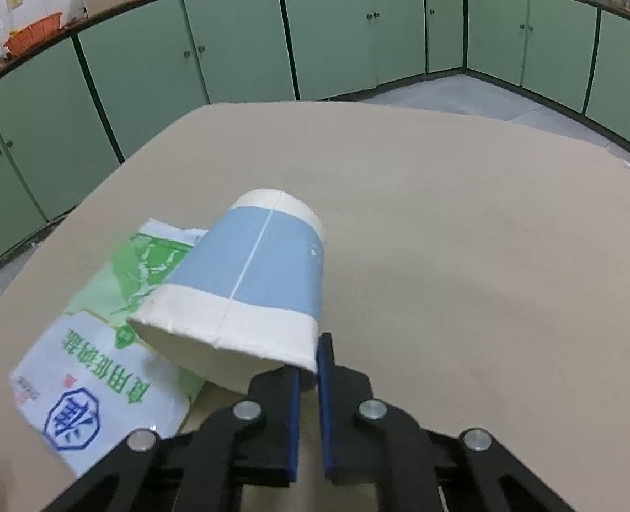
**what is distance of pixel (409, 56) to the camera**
It's about 67.3 in away.

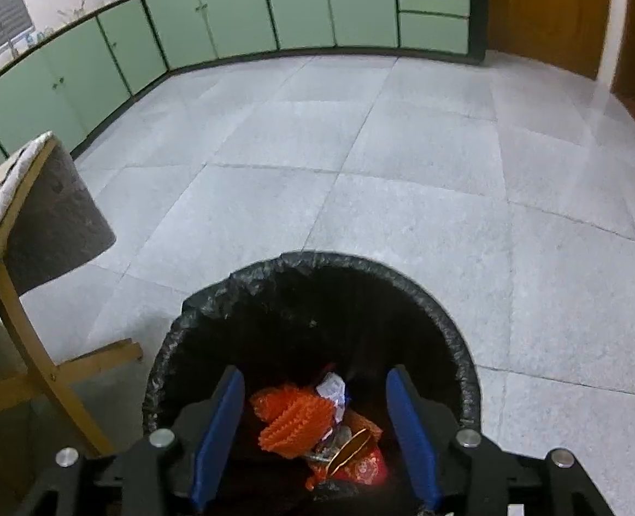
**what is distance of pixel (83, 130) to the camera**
It's about 61.5 in away.

